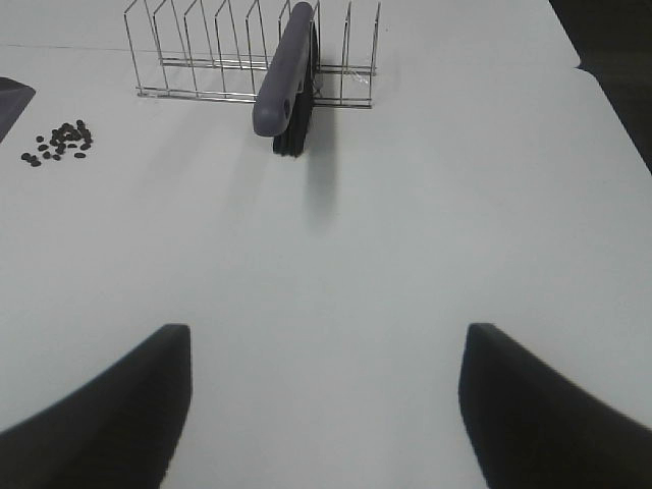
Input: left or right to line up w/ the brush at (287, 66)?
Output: left
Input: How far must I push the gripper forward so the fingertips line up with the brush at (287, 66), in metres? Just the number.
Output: 0.387
